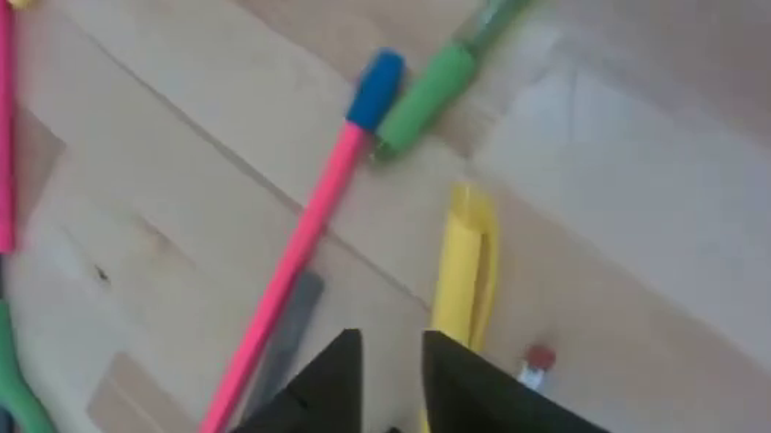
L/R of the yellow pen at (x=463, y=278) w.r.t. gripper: Right
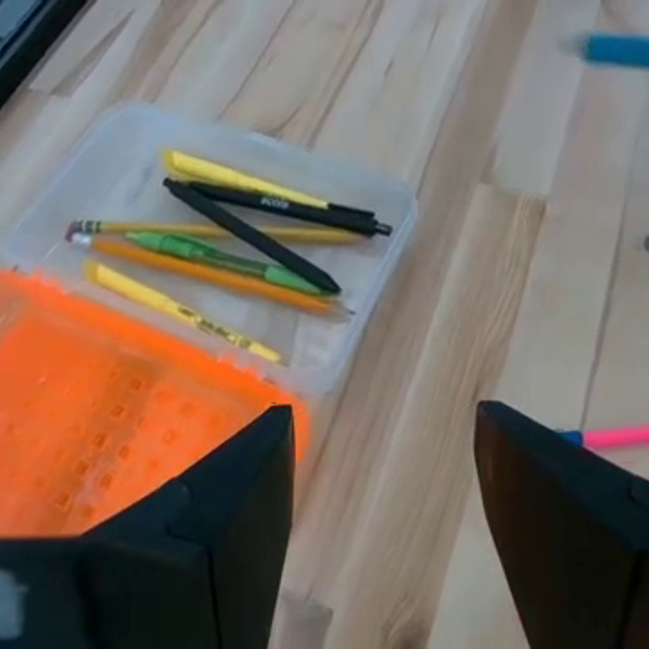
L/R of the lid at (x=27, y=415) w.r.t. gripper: Left
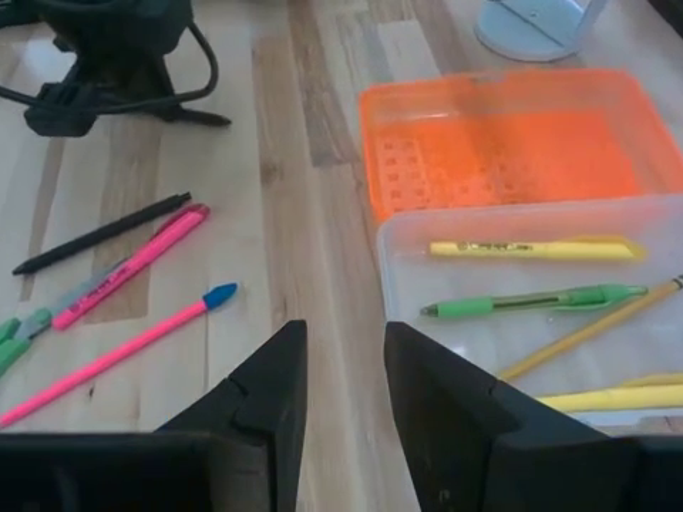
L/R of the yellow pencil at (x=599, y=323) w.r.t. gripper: Right
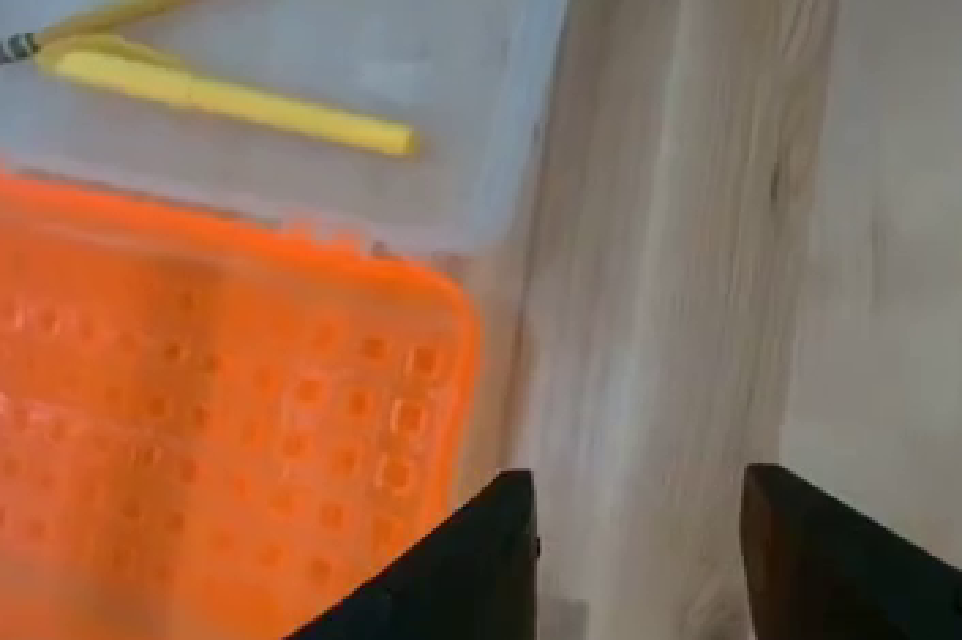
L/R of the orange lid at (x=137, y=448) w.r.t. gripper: Left
